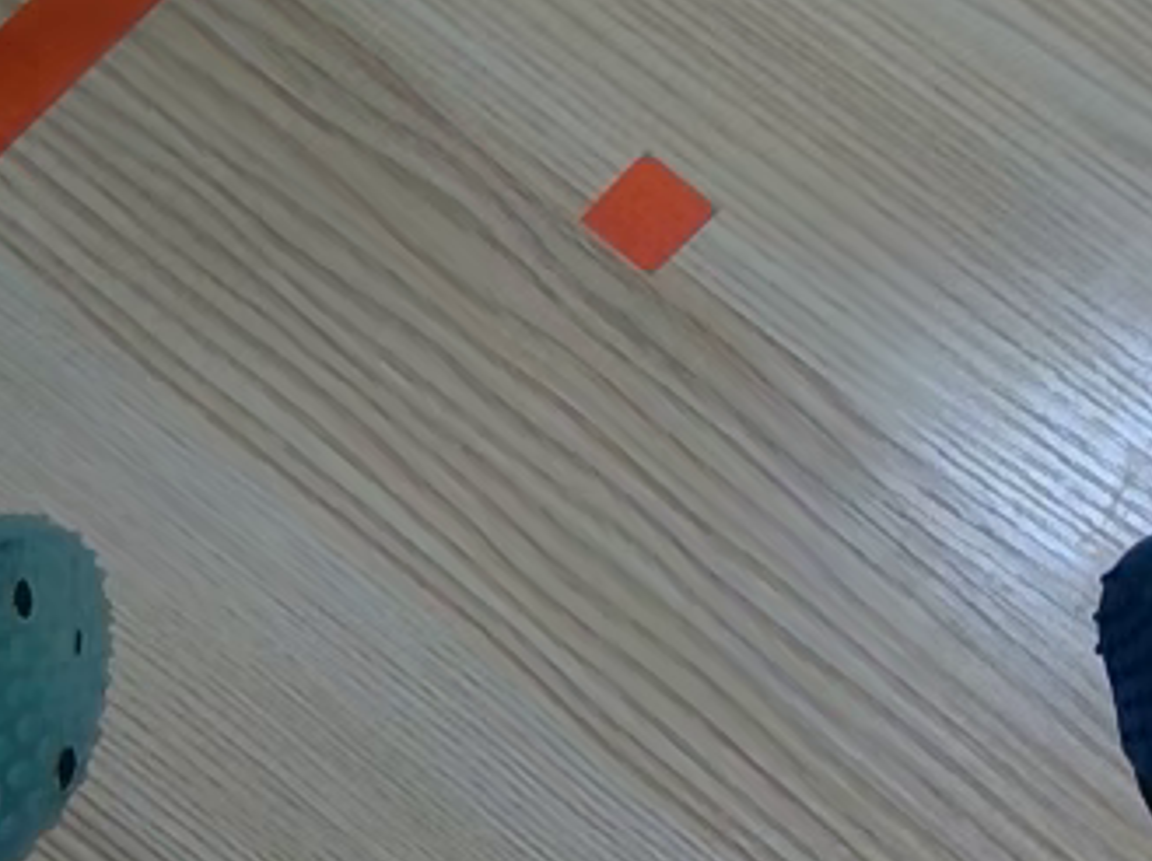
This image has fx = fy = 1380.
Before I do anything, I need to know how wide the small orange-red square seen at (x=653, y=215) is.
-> 1.9 centimeters.
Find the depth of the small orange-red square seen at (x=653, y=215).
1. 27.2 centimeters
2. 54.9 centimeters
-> 1.
